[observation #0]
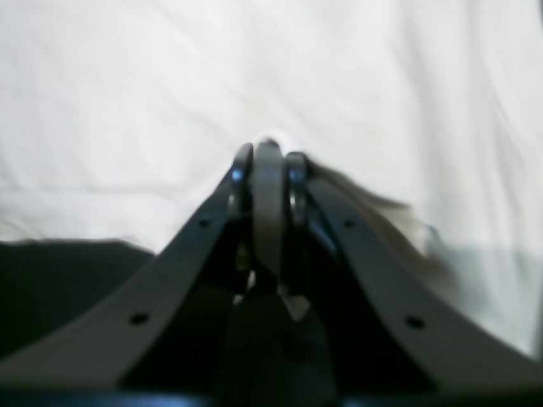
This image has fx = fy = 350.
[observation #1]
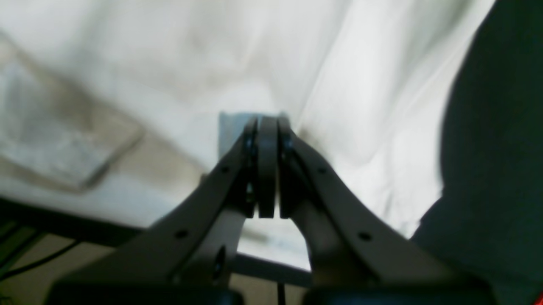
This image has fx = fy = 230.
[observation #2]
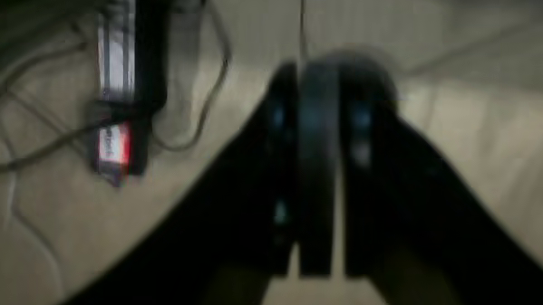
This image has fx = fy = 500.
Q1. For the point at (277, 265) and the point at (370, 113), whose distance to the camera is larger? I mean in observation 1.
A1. The point at (277, 265).

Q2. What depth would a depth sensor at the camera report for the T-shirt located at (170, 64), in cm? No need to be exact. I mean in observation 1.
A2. Approximately 12 centimetres.

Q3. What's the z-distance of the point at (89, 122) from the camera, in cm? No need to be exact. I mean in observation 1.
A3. Approximately 13 centimetres.

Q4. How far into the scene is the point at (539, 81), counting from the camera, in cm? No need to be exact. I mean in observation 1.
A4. Approximately 13 centimetres.

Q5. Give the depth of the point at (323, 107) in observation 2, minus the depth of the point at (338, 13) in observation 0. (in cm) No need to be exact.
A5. -11 centimetres.

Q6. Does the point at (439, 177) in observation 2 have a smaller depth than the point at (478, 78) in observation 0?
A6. Yep.

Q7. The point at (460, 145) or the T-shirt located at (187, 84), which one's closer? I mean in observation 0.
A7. The point at (460, 145).

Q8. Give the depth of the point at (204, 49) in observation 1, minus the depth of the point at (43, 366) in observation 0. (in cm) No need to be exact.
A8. 7 centimetres.

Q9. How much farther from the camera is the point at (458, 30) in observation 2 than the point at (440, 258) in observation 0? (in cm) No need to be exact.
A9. 26 centimetres.

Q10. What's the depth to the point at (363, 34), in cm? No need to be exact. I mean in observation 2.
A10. Approximately 43 centimetres.

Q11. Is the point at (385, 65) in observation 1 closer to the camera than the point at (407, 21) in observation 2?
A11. Yep.

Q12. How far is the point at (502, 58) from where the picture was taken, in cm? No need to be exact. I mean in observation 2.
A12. Approximately 44 centimetres.

